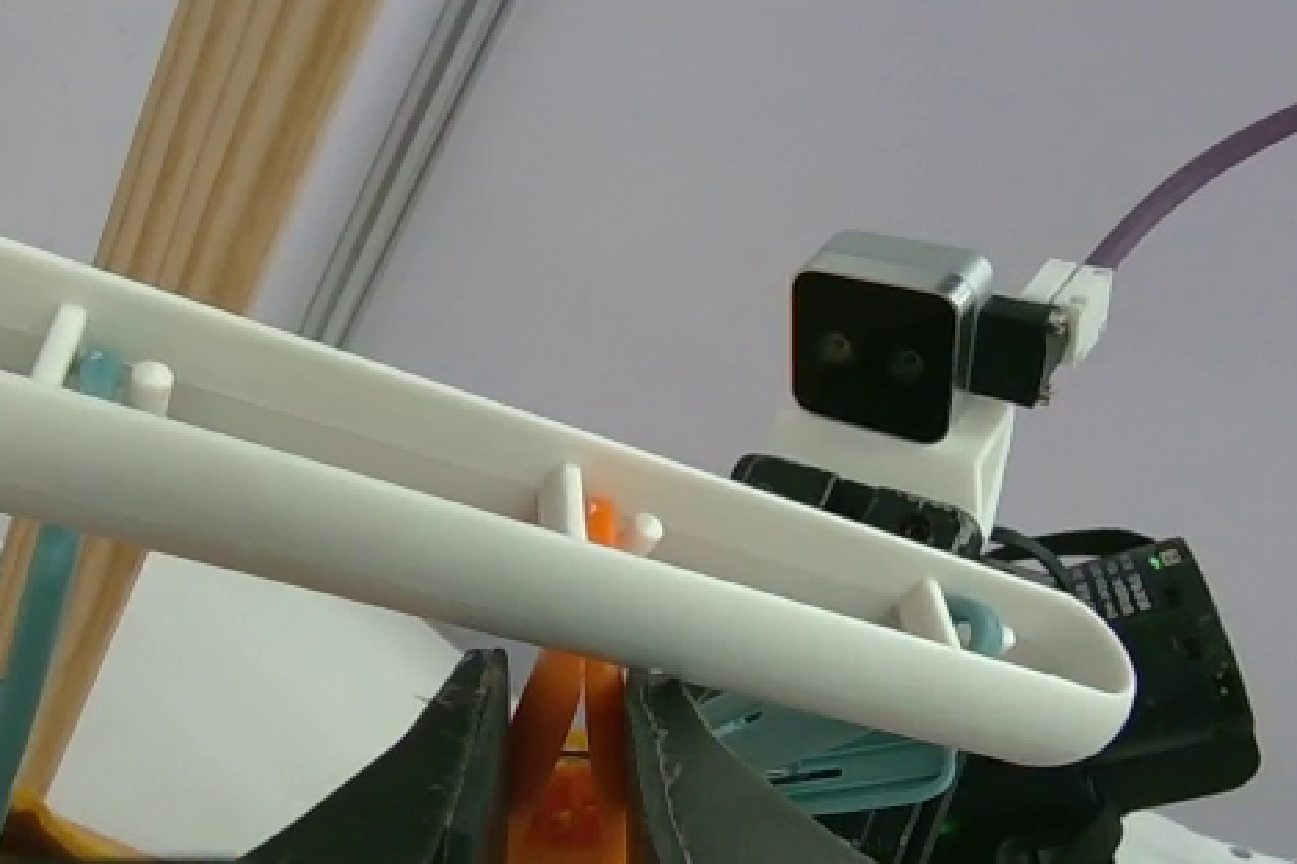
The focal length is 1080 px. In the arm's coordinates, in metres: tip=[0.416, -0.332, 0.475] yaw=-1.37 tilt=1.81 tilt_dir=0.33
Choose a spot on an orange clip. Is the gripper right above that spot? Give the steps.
Orange clip: pixel (558, 829)
Spot straight below the gripper: (564, 678)
Gap right in the image: about 0.004 m
Gap up in the image: about -0.019 m
Image right, in the arm's axes = (cos(yaw), sin(yaw)) = (cos(-1.37), sin(-1.37)) = (0.199, -0.980)
Image up, in the arm's axes = (-sin(yaw), cos(yaw)) = (0.980, 0.199)
Move = gap right * image right + gap up * image up = 0.004 * (0.199, -0.980) + (-0.019) * (0.980, 0.199) = (-0.018, -0.008) m
New position = tip + move = (0.416, -0.332) + (-0.018, -0.008) = (0.398, -0.340) m
Length of the move = sqrt((-0.018)^2 + (-0.008)^2) = 0.01970 m
Lined up (within 0.02 m)? 0.01970 < 0.02, so yes
